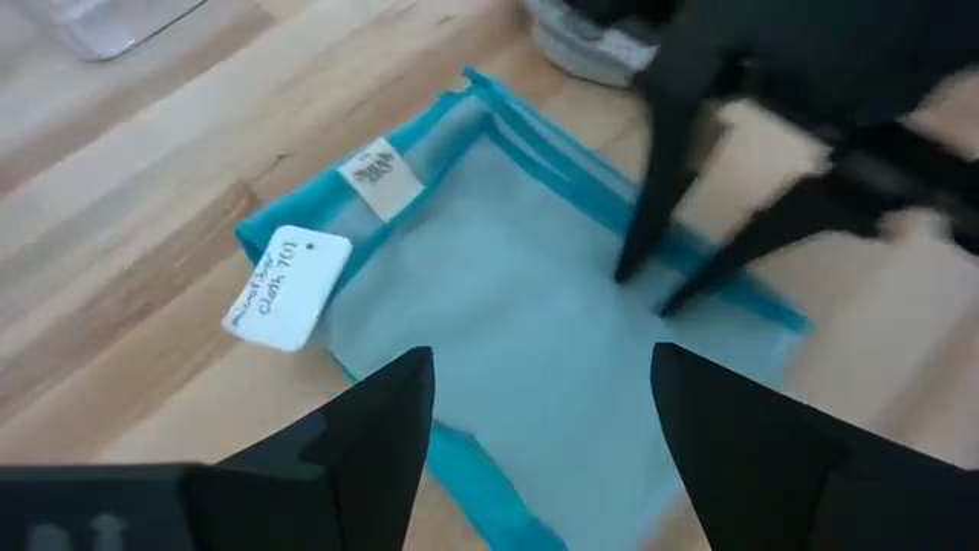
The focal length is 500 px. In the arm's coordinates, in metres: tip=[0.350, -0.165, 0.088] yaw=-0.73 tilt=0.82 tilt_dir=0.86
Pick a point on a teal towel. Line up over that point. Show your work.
Teal towel: at (459, 458)
Where the gripper would land: (526, 440)
Error right in the image ≈ -0.027 m
Error up in the image ≈ -0.008 m
Image right, in the arm's axes = (cos(yaw), sin(yaw)) = (cos(-0.73), sin(-0.73)) = (0.745, -0.667)
Image up, in the arm's axes = (-sin(yaw), cos(yaw)) = (0.667, 0.745)
Move = error right × image right + error up × image up = -0.027 × (0.745, -0.667) + (-0.008) × (0.667, 0.745) = (-0.025, 0.012) m
Goal = tip + move = (0.350, -0.165) + (-0.025, 0.012) = (0.325, -0.153) m
Length of the move = √((-0.025)² + 0.012²) = 0.028 m
Lined up already (within 0.02 m)? 0.028 ≥ 0.02, so no
